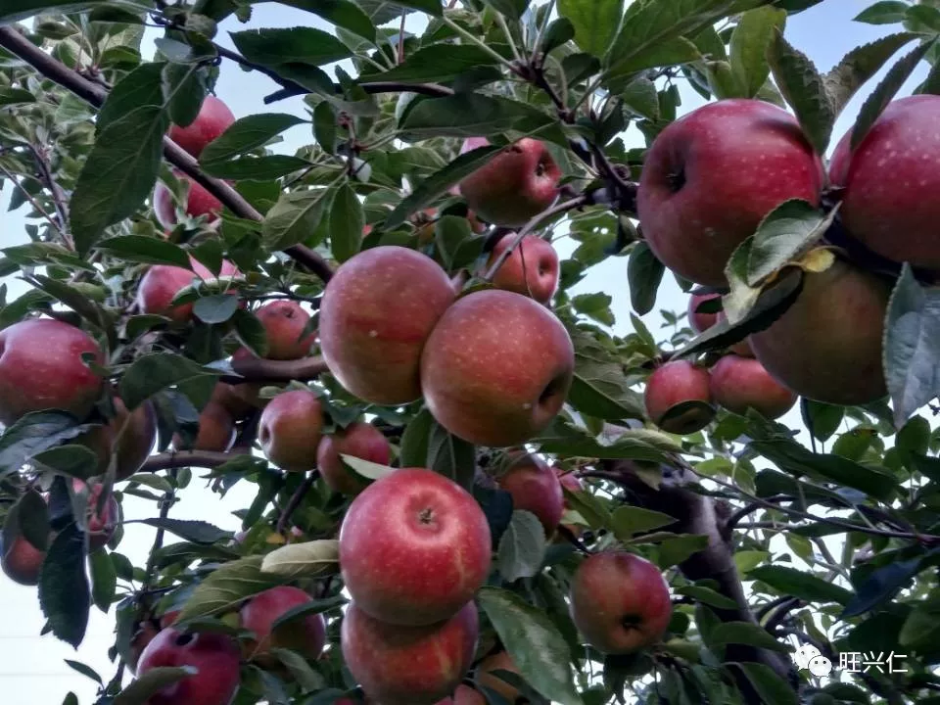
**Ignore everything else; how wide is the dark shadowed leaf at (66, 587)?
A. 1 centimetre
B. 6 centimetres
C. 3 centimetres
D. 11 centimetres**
C.

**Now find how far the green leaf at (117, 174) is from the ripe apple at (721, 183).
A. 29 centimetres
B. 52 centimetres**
A.

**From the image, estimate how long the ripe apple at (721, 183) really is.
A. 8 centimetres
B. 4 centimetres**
A.

